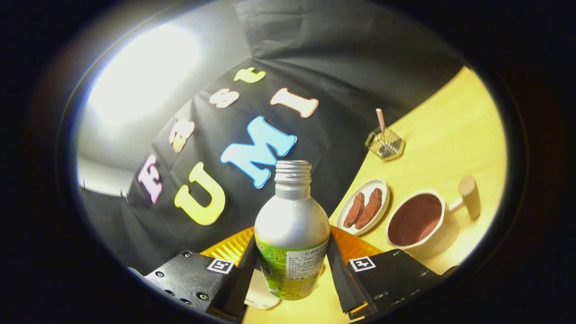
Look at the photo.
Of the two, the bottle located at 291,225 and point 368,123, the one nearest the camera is the bottle located at 291,225.
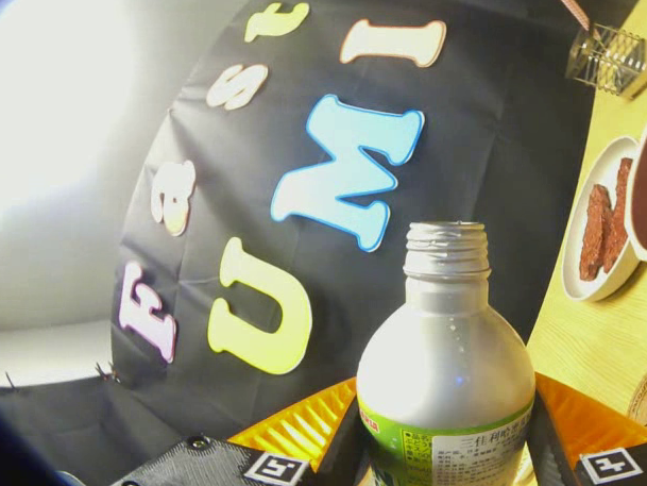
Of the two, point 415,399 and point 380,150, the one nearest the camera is point 415,399.
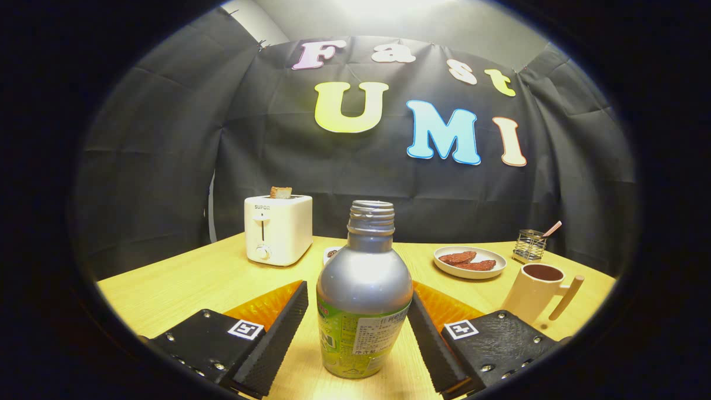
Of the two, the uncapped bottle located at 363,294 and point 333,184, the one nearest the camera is the uncapped bottle located at 363,294.
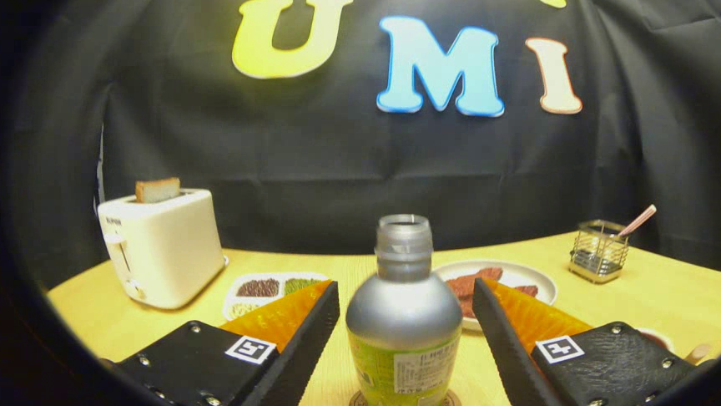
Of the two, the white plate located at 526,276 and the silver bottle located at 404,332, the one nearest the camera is the silver bottle.
